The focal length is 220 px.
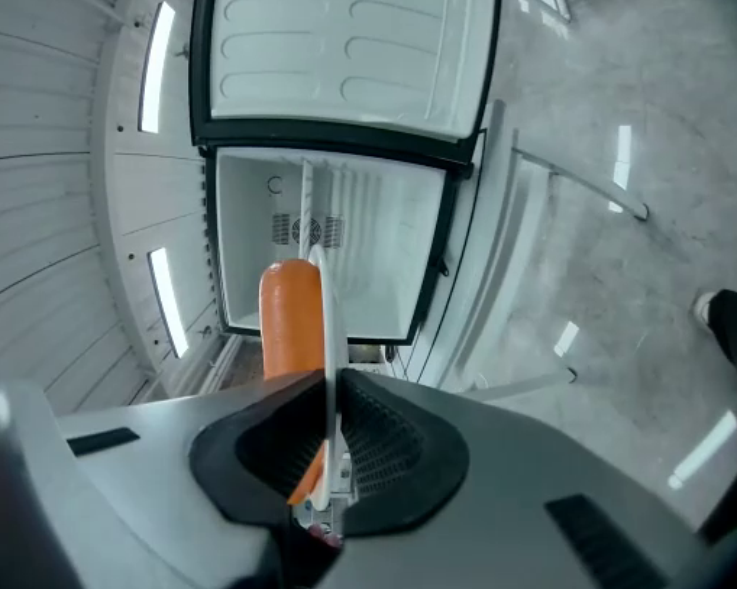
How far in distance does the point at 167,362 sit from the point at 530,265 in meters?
3.16

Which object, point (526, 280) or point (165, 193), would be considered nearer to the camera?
point (526, 280)

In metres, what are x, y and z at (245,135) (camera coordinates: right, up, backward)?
(-0.172, 0.226, -0.232)

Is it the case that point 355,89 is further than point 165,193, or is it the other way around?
point 165,193

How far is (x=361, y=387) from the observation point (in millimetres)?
96

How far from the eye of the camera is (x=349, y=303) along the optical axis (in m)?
0.59

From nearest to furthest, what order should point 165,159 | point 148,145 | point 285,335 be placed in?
point 285,335, point 148,145, point 165,159

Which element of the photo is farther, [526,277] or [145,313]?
[145,313]

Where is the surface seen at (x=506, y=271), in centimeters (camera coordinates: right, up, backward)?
(22.2, 3.2, -33.0)

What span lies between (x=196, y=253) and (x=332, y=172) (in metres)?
2.99

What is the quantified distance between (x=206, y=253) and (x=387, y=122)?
3.50 meters

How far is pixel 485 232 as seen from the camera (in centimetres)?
34.2

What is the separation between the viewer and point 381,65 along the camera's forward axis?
19.5 centimetres

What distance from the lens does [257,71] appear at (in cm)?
17.8

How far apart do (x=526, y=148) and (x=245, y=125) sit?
1.352 feet

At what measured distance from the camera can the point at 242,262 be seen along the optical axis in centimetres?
45.3

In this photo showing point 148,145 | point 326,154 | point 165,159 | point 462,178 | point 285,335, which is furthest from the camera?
point 165,159

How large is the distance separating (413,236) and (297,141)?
30.4cm

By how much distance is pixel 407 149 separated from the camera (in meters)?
0.28

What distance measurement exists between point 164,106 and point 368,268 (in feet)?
9.03

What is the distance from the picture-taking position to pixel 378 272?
2.137 feet

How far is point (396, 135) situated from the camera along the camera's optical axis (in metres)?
0.27

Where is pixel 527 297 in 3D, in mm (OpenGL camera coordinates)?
(235, -10, -296)
